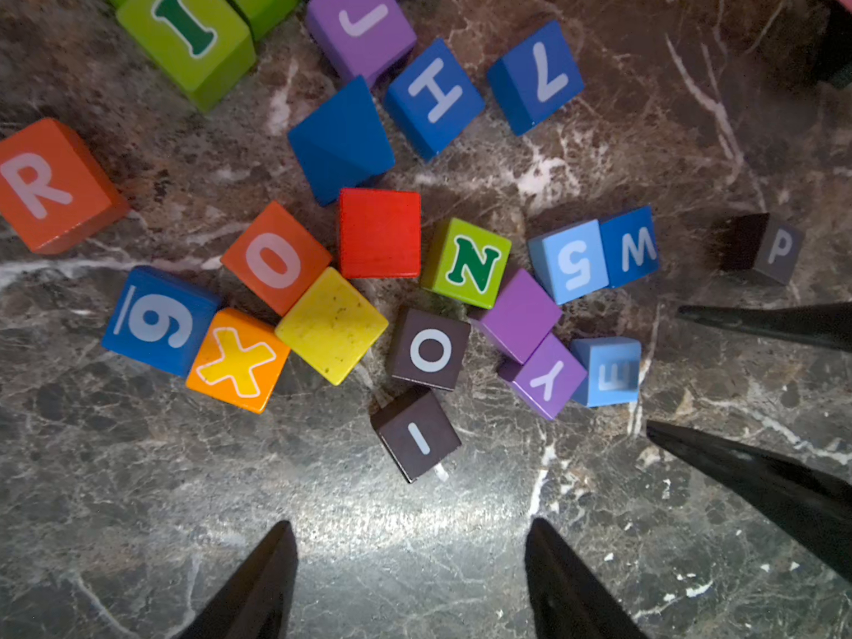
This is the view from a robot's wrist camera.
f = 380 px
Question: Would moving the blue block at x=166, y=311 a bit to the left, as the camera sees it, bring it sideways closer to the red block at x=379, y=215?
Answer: no

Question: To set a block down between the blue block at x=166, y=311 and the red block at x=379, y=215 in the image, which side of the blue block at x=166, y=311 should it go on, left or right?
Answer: right

